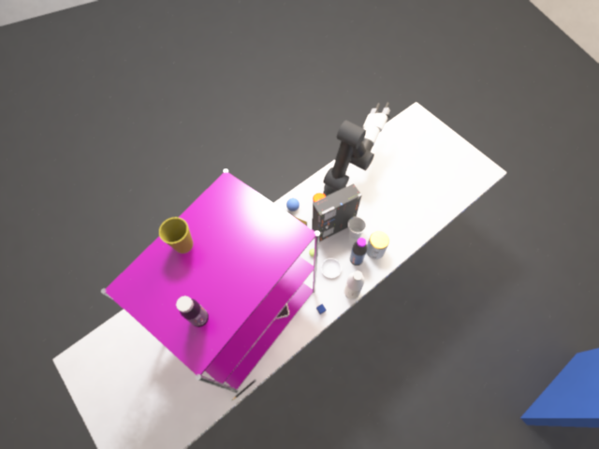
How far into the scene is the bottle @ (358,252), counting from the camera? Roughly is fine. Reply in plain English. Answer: From where the picture was taken, the bottle @ (358,252) is about 137 cm away.
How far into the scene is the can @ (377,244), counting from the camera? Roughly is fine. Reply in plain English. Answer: From where the picture was taken, the can @ (377,244) is about 140 cm away.
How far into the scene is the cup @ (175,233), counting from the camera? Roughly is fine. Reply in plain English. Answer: From where the picture was taken, the cup @ (175,233) is about 96 cm away.
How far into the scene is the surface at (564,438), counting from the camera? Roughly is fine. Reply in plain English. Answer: From where the picture was taken, the surface at (564,438) is about 191 cm away.
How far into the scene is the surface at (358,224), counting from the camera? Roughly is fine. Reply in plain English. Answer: From where the picture was taken, the surface at (358,224) is about 152 cm away.
